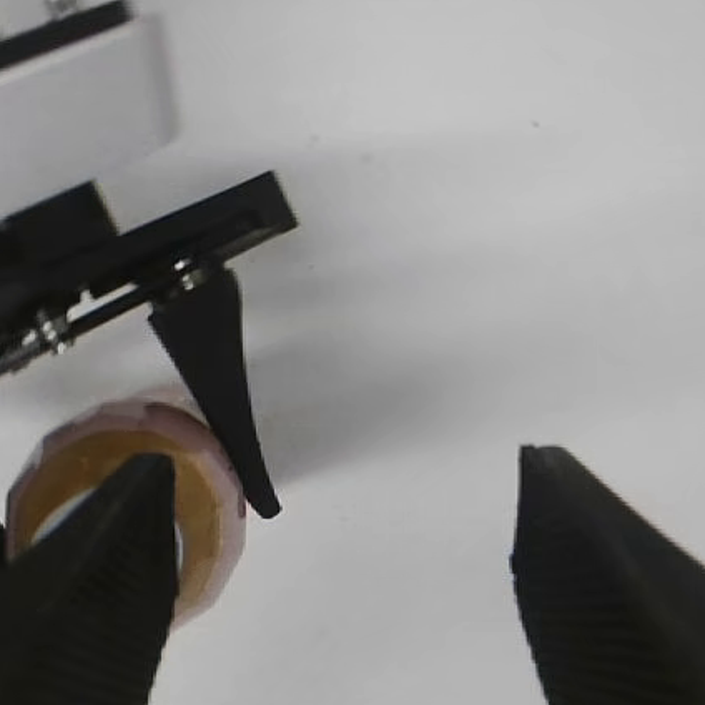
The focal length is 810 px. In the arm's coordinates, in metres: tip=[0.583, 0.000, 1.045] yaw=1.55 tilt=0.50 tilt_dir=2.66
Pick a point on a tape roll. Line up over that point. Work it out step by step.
Tape roll: at (98, 444)
Where the gripper would land: (248, 435)
Error right in the picture ≈ -0.040 m
Error up in the picture ≈ 0.000 m
Picture right, in the arm's axes = (cos(yaw), sin(yaw)) = (cos(1.55), sin(1.55)) = (0.021, 1.000)
Picture up, in the arm's axes = (-sin(yaw), cos(yaw)) = (-1.000, 0.021)
Move = error right × picture right + error up × picture up = -0.040 × (0.021, 1.000) + 0.000 × (-1.000, 0.021) = (-0.001, -0.040) m
New position = tip + move = (0.583, 0.000) + (-0.001, -0.040) = (0.582, -0.040) m
Distance to move = √((-0.001)² + (-0.040)²) = 0.040 m
Lined up already (within 0.02 m)? 0.040 ≥ 0.02, so no
